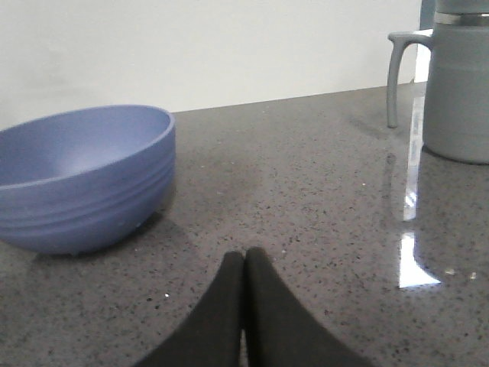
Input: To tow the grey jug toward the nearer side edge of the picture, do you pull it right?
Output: yes
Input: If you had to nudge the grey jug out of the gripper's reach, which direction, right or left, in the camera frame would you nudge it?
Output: right
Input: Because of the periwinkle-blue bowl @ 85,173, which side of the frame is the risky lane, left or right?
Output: left
